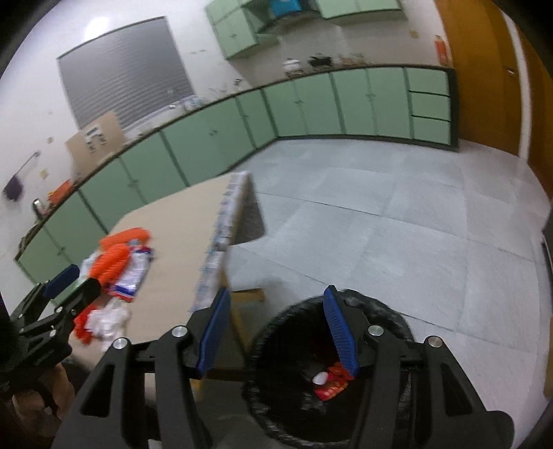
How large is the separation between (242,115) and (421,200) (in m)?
2.000

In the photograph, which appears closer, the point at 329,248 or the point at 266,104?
the point at 329,248

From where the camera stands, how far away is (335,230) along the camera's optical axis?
1.056 metres

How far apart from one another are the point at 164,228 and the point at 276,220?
832 mm

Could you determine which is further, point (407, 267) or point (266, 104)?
point (266, 104)

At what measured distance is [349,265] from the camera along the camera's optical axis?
2.848ft

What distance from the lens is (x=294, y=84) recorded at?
1.894 meters

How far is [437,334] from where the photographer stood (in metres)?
0.512

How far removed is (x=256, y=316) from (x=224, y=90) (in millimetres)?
2787

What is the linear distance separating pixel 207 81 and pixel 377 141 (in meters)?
2.208

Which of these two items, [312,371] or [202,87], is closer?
[312,371]

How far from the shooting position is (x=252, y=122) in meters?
2.235

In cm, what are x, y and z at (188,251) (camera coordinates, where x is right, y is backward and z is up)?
(-16.2, -36.7, -3.0)

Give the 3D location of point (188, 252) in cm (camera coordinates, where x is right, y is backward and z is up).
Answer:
(-16.0, -36.2, -3.2)

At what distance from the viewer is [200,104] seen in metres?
2.164

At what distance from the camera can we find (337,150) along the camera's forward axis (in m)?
1.842

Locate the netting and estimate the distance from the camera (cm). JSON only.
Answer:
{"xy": [114, 256], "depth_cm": 32.5}

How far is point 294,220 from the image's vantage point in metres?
1.210

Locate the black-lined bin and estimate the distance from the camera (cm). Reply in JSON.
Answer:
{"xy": [297, 397], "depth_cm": 40.8}
